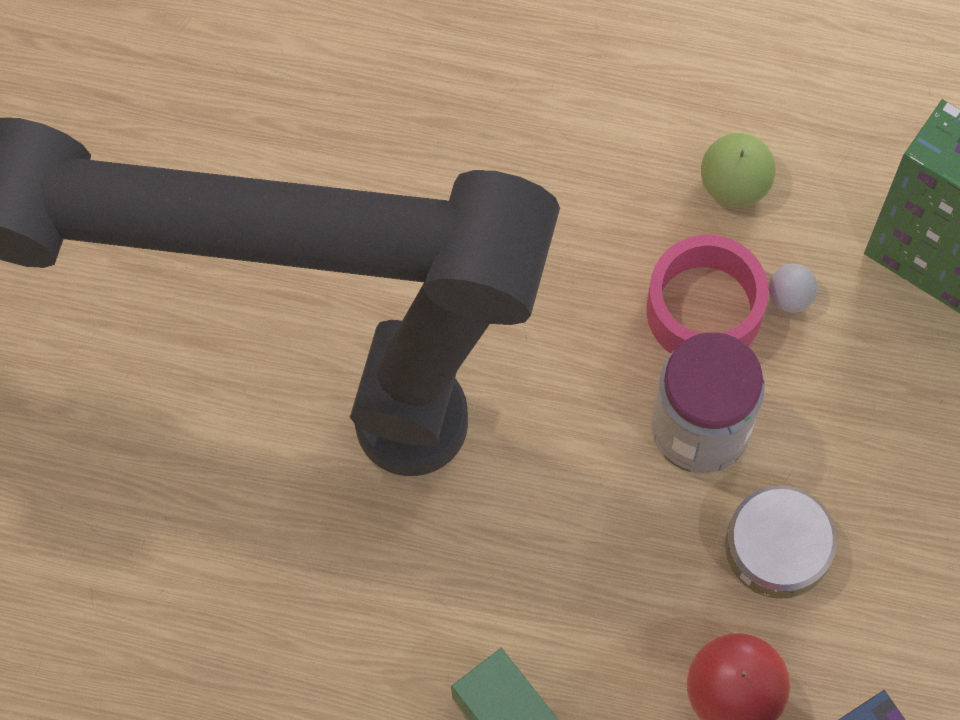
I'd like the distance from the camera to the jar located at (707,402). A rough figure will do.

1.7 meters

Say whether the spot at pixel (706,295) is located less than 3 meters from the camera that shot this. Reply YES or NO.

YES

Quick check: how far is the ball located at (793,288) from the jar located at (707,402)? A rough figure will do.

0.2 meters

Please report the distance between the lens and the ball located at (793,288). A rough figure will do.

1.9 meters

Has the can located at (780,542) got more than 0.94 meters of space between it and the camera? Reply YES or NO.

YES

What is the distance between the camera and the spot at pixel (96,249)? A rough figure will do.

1.9 meters

